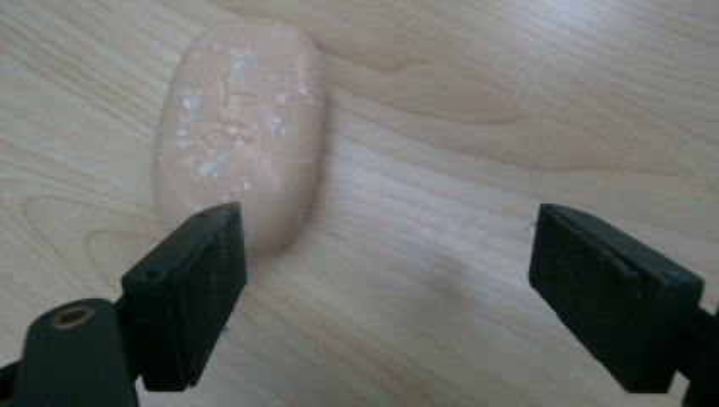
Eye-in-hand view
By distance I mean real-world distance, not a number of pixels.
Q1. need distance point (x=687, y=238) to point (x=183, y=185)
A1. around 182 mm

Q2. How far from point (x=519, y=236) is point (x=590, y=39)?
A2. around 96 mm

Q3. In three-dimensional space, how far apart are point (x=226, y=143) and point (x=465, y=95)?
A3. around 97 mm

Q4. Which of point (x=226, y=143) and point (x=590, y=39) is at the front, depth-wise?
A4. point (x=226, y=143)

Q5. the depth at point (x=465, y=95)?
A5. around 153 mm

